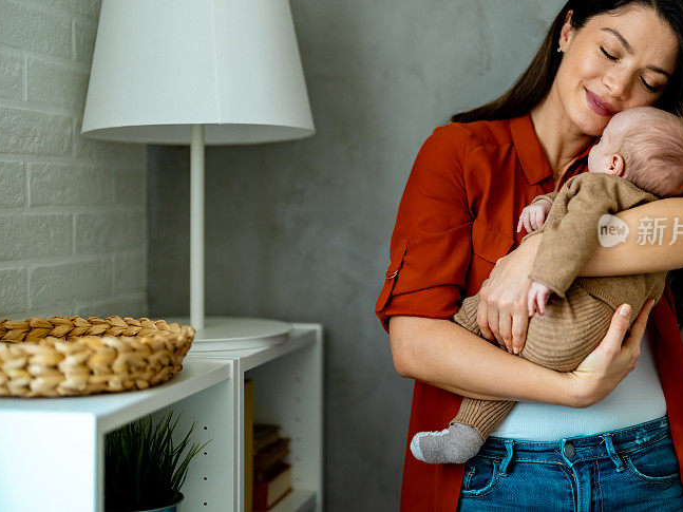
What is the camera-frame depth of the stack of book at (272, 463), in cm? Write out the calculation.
Opposite edges: (270, 424), (267, 511)
True size across the line of sight ~ 21.7 cm
Size in the image = sqrt((270 - 267)**2 + (511 - 424)**2) = 87 px
Focal length ~ 740 px
Distance from the camera = focal length * true size / size in the image = 740 * 21.7 / 87 = 184.6 cm
